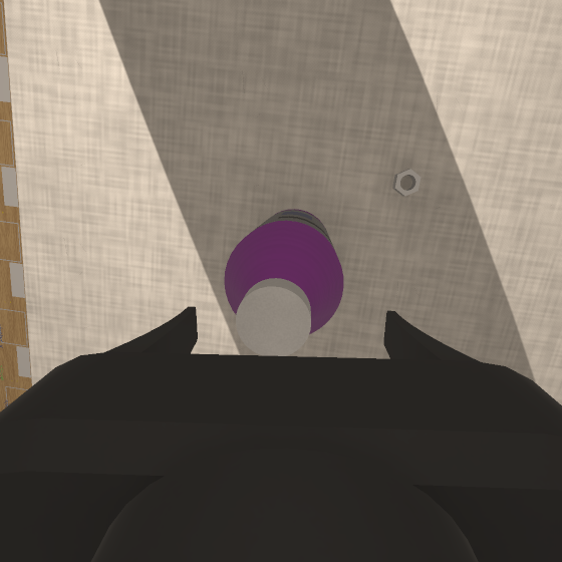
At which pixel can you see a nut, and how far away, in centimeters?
[413, 186], 30.0 centimeters

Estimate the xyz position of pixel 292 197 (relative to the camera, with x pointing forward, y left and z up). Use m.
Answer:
(0.317, -0.010, 0.075)

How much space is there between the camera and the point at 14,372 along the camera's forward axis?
145.4cm

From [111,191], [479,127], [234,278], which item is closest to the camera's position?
[234,278]

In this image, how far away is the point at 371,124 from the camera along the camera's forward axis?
298mm

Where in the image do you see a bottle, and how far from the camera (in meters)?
(280, 301), 0.138 meters

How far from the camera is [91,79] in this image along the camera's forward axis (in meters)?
0.30

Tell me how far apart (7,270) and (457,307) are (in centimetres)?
156.4

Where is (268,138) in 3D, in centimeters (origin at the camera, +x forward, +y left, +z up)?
(30.6, 1.1, 12.2)

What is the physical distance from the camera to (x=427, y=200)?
1.015 ft

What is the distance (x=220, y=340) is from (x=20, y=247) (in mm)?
1325

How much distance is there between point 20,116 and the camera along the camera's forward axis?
0.32m

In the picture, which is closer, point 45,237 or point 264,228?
point 264,228

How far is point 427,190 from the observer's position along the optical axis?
1.008 feet

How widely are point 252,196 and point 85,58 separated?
0.18m

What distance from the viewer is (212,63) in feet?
0.97

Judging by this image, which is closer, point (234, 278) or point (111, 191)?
point (234, 278)

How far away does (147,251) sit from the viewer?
34.0 centimetres

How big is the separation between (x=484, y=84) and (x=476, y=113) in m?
0.02
